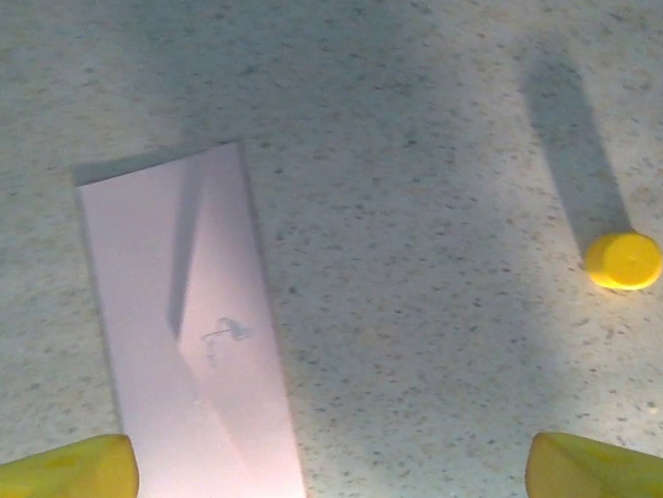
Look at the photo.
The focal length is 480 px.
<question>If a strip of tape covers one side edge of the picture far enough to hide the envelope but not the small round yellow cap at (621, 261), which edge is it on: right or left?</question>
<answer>left</answer>
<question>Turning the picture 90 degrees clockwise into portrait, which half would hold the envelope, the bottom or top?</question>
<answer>top</answer>
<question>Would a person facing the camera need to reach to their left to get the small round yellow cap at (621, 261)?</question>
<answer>yes</answer>
